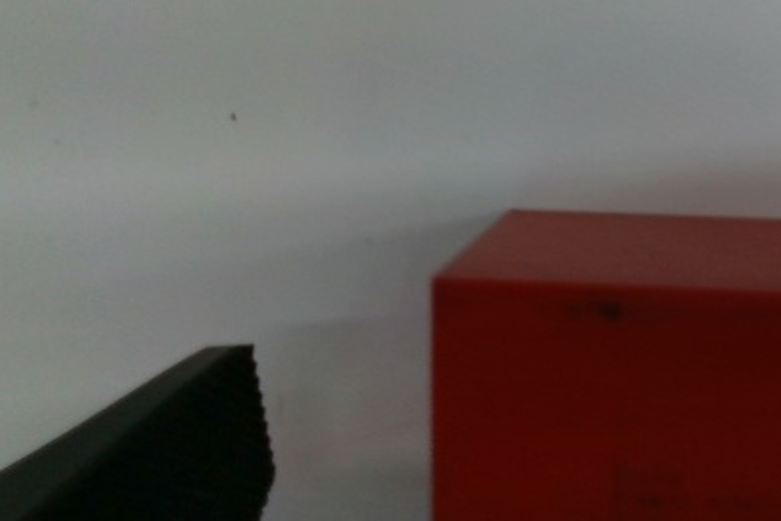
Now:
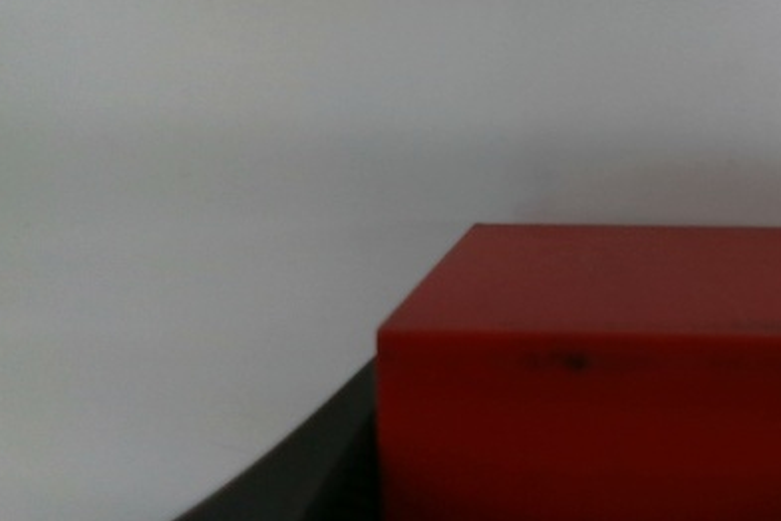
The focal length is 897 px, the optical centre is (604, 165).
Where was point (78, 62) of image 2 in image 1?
out of view
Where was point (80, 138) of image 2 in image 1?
out of view
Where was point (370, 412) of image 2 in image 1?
on the gripper
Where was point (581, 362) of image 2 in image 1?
moved
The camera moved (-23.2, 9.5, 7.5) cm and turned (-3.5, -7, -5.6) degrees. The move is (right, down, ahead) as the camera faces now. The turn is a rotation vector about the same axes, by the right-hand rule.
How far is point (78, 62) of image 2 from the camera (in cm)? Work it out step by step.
Same point in image 1: out of view, so can't triangulate
Depth ≈ 15.0 cm
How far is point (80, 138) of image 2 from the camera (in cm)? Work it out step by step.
Same point in image 1: out of view, so can't triangulate
Depth ≈ 15.2 cm
